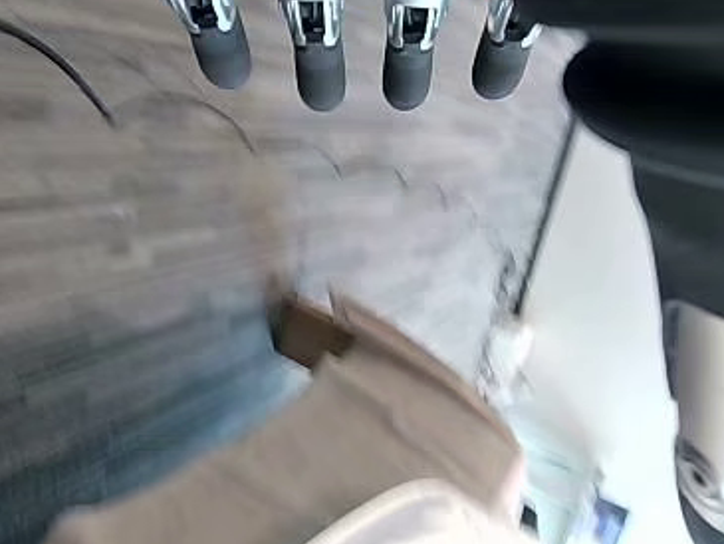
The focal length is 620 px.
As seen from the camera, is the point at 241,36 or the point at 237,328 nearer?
the point at 241,36

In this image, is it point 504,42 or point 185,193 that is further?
point 185,193

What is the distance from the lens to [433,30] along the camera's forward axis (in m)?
0.152

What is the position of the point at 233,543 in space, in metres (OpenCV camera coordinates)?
(-0.127, 0.270, 0.654)

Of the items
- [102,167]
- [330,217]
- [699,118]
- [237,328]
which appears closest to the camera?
[699,118]

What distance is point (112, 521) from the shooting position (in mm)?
625

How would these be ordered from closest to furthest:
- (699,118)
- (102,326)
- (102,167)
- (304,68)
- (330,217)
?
(699,118)
(304,68)
(102,167)
(102,326)
(330,217)

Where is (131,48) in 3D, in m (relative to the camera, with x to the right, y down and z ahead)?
(-0.285, -0.279, 0.780)

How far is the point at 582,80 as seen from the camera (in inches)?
3.26

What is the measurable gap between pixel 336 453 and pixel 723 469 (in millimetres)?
705

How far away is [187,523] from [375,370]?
417 mm

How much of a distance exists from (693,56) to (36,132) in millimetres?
783

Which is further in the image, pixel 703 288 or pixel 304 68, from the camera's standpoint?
pixel 304 68

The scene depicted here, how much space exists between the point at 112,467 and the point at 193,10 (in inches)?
39.62

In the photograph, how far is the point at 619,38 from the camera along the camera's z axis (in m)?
0.069

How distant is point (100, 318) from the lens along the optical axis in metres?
0.891

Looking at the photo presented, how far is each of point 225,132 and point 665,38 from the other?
3.086 ft

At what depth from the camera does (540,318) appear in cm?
266.3

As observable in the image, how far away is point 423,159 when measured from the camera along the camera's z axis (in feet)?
4.989

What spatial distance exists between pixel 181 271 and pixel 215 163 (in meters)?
0.174

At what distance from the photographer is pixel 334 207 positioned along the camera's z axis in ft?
4.158

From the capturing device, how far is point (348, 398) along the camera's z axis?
3.037 ft

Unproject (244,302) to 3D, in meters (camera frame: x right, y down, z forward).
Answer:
(-0.209, 0.053, 1.139)
